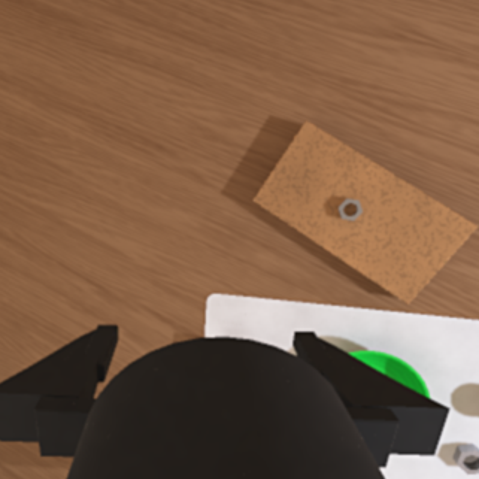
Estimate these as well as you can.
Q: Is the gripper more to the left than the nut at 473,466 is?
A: Yes
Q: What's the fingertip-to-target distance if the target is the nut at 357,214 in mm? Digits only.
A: 285
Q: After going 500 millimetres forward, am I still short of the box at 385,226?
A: No
